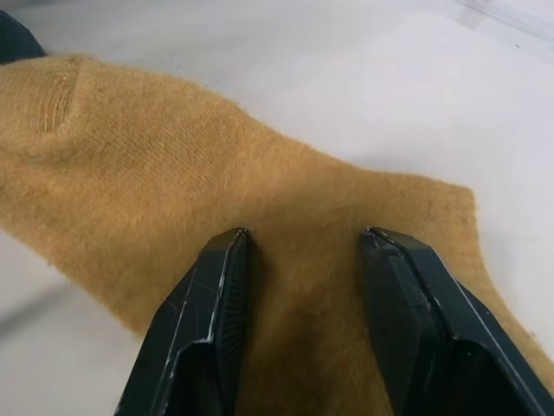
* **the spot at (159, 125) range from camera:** 0.105 metres.
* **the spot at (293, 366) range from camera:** 0.079 metres.
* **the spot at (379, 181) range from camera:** 0.105 metres.
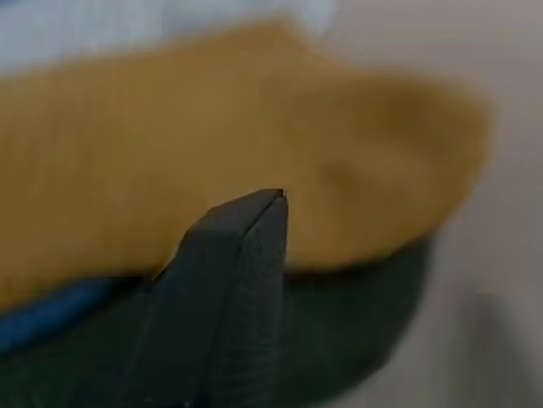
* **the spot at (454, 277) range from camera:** 0.133 metres.
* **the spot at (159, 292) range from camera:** 0.074 metres.
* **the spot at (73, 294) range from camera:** 0.139 metres.
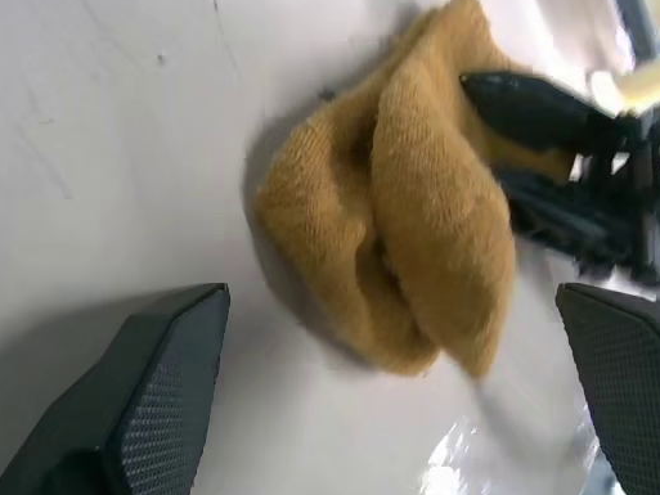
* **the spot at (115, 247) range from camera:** 0.090 metres.
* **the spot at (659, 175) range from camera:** 0.175 metres.
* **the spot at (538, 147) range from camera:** 0.207 metres.
